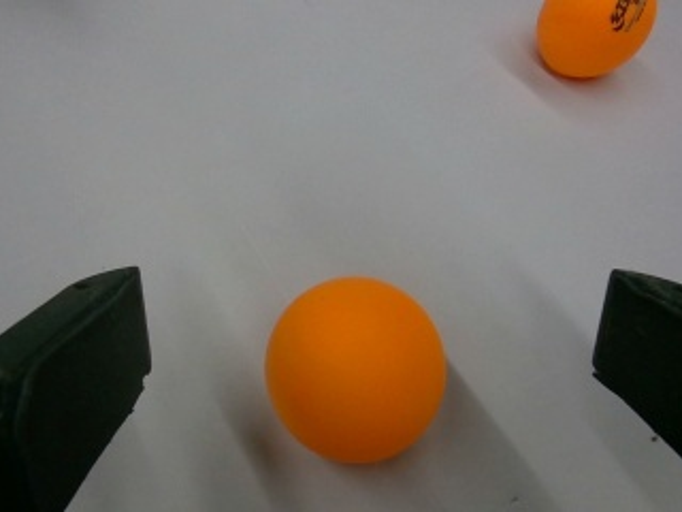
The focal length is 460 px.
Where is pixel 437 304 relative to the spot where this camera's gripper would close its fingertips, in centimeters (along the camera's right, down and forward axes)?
(2.2, 0.8, 2.3)

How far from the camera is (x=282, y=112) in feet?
0.551

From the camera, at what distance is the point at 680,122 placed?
0.596 feet

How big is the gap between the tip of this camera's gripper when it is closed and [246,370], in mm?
40

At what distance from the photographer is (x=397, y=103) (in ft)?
0.572

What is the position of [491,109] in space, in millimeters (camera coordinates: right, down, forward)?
(57, -55, 177)

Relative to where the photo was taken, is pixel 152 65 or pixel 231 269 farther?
pixel 152 65

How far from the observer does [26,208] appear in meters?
0.140

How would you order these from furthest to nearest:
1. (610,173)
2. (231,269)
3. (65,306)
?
1. (610,173)
2. (231,269)
3. (65,306)

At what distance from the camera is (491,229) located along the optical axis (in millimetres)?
149

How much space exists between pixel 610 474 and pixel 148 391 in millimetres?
118

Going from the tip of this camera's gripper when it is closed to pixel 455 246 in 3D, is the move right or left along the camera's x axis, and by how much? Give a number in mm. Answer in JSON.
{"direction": "right", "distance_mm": 29}

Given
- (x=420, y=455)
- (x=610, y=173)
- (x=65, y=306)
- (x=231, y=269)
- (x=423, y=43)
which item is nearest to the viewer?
(x=65, y=306)

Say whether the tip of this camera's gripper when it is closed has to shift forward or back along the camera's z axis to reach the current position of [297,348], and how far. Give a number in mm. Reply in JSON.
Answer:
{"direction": "back", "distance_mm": 21}

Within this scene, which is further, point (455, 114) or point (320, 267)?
point (455, 114)

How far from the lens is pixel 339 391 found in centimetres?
8.7

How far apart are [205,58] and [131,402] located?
14.4cm

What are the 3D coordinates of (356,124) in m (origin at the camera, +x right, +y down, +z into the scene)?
(0.006, -0.047, 0.168)

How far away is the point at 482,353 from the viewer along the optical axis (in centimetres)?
12.9

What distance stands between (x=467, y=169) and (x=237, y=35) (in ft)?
0.355

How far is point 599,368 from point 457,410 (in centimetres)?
4.1

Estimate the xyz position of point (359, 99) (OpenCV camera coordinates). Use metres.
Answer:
(0.007, -0.059, 0.174)

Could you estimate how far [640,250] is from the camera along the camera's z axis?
0.492 feet

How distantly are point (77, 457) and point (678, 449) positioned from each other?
9.2 cm

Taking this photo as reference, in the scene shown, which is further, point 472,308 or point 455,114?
point 455,114

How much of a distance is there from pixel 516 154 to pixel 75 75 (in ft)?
0.539

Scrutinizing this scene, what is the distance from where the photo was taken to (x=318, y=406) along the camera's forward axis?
0.088 meters
